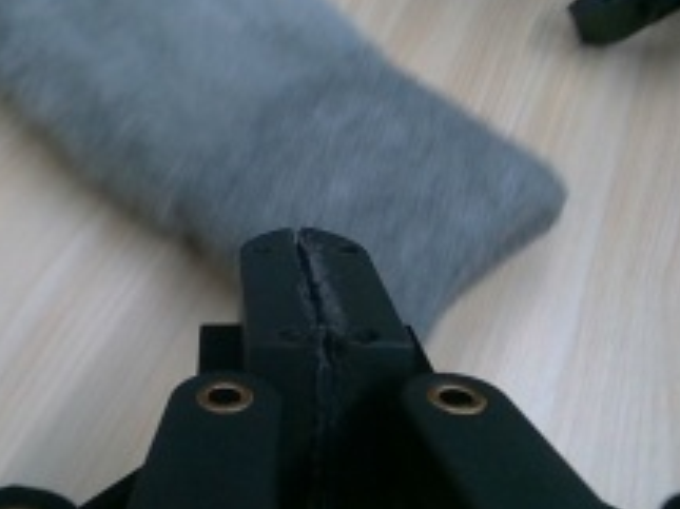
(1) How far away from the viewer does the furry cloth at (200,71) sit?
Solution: 16.8 centimetres
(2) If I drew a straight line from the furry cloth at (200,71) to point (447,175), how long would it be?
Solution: 6.6 centimetres
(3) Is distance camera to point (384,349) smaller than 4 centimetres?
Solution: no
